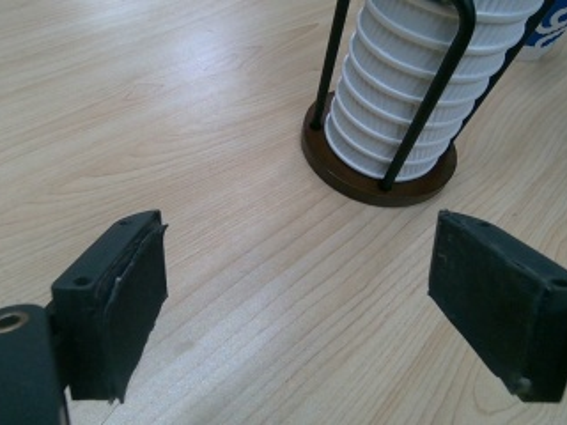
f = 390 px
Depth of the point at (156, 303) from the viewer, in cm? Relative to the camera, the point at (156, 303) sits at a depth of 9.2 centimeters.
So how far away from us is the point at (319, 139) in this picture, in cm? The range from the camera to the point at (319, 139) is 26.0 centimeters.
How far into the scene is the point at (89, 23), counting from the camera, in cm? Looking through the camera, the point at (89, 23) is about 32.1 centimeters away.
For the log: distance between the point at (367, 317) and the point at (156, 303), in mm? The direct distance between the point at (367, 317) and the point at (156, 303) works out to 139 millimeters.
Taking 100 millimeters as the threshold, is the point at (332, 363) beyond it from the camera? Yes
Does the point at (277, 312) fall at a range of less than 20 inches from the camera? Yes
